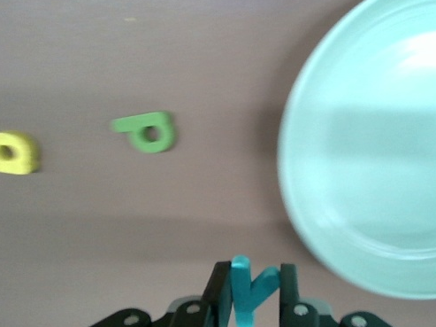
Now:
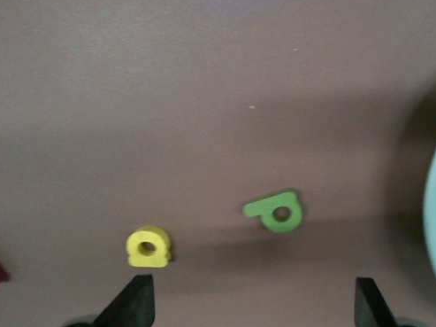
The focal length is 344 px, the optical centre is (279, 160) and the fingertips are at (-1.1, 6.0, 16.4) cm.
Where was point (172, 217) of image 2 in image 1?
[39, 124]
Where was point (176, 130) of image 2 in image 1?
[49, 34]
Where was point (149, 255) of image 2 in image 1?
[9, 160]
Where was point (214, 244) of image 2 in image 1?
[81, 158]
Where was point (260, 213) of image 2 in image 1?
[128, 129]
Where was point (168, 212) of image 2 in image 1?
[36, 118]
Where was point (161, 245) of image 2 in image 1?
[23, 151]
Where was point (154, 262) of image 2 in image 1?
[14, 168]
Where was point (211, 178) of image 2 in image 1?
[83, 89]
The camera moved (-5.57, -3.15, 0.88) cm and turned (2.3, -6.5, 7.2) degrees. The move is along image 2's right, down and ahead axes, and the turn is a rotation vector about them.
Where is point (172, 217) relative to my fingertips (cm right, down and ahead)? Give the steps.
In image 1: (39, 124)
Lens distortion: small
Corrected for the turn = (39, 124) rotated by (-2.3, 6.5, -7.2) degrees = (92, 166)
Shift in x = 92 − 172 = -80 px
Pixels from centre = 92 − 279 = -187 px
Depth = (focal length × move right − pixels from centre × move ahead) ÷ shift = (344 × (-5.57) − (-187) × 0.88) ÷ (-80) = (-1916.08 − (-164.56)) ÷ (-80) = -1751.52 ÷ (-80) = 21.9 cm
Right of the camera = (x − centre x) × depth ÷ focal length = (172 − 279) × 21.9 ÷ 344 = -6.8 cm
Down from the camera = (y − centre y) × depth ÷ focal length = (217 − 160) × 21.9 ÷ 344 = 3.6 cm
Offset = (right, down, depth) − fingertips = (-6.8, 3.6, 21.9) − (-1.1, 6.0, 16.4) = (-5.7, -2.4, 5.5) cm
If I closed now, would that point be between the fingertips? no
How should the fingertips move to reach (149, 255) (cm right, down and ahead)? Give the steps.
In image 1: (9, 160)
Lens distortion: small
Corrected for the turn = (9, 160) rotated by (-2.3, 6.5, -7.2) degrees = (69, 202)
Shift in x = 69 − 149 = -80 px
Pixels from centre = 69 − 279 = -210 px
Depth = (focal length × move right − pixels from centre × move ahead) ÷ shift = (344 × (-5.57) − (-210) × 0.88) ÷ (-80) = (-1916.08 − (-184.8)) ÷ (-80) = -1731.28 ÷ (-80) = 21.6 cm
Right of the camera = (x − centre x) × depth ÷ focal length = (149 − 279) × 21.6 ÷ 344 = -8.2 cm
Down from the camera = (y − centre y) × depth ÷ focal length = (255 − 160) × 21.6 ÷ 344 = 6.0 cm
Offset = (right, down, depth) − fingertips = (-8.2, 6.0, 21.6) − (-1.1, 6.0, 16.4) = (-7.1, 0.0, 5.2) cm
If I closed now, would that point be between the fingertips? no
